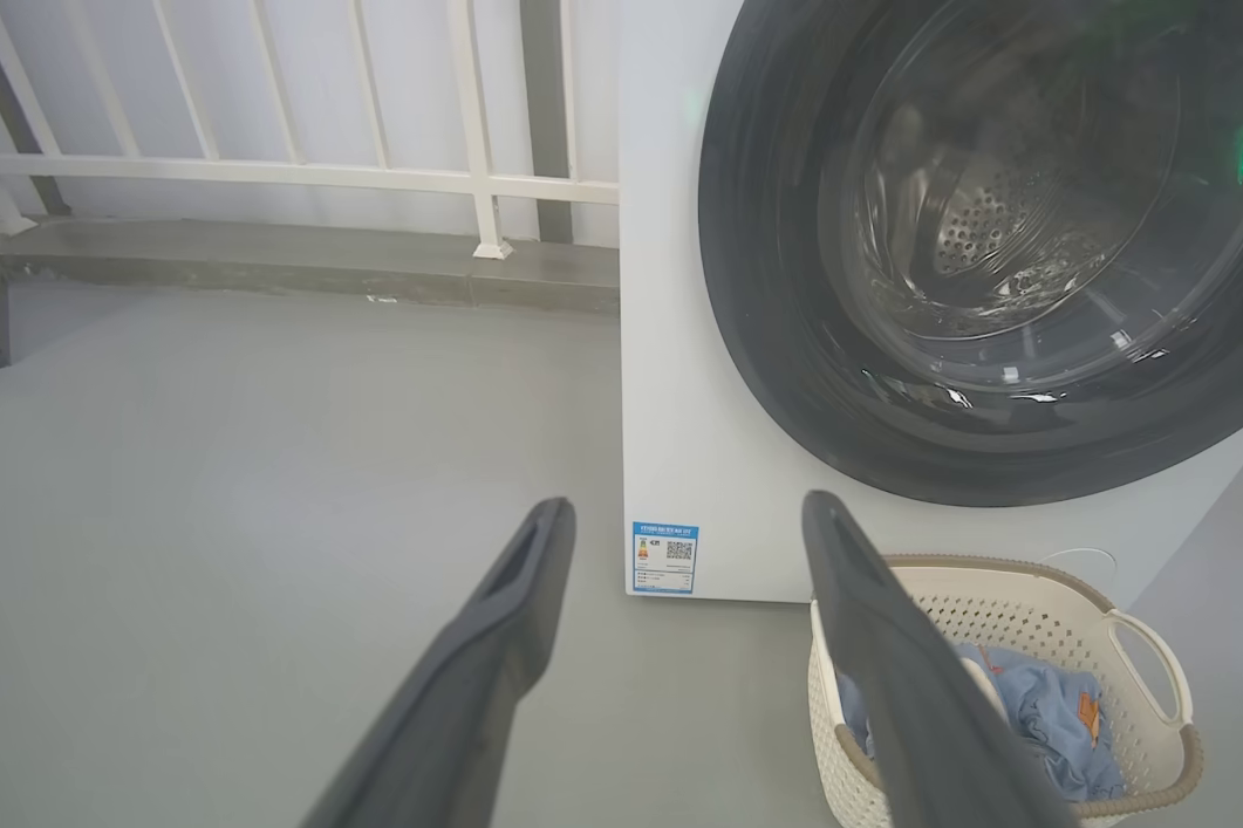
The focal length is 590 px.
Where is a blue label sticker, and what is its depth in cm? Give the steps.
Position in the image: (666, 542)
Endpoints: (632, 556), (696, 560)
Size in pixels = sqrt((696 - 632)^2 + (560 - 556)^2) = 64 px
True size ≈ 6.5 cm
Distance = focal length * true size / size in pixels = 590 * 6.5 / 64 = 59.9 cm
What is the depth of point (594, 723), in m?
0.542
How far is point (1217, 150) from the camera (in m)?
0.388
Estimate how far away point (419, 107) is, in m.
1.102
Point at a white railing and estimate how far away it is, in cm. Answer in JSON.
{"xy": [448, 179], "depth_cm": 115.3}
